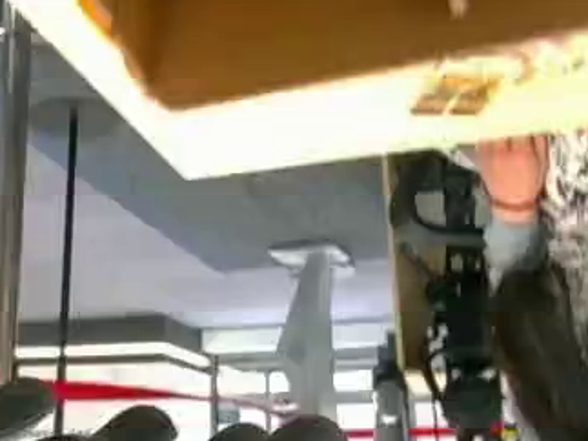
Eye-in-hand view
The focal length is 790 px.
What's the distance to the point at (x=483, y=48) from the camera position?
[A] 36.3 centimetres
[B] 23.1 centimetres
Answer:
B
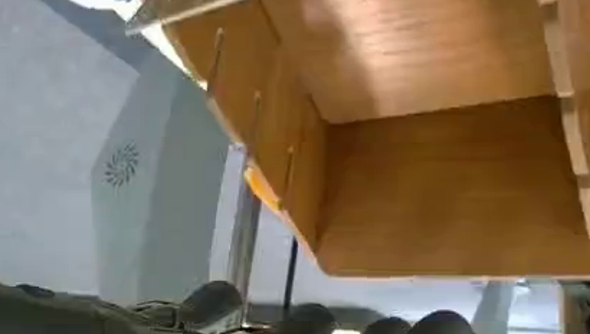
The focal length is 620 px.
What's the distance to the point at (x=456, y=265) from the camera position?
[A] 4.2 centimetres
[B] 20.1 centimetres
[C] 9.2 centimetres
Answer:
B
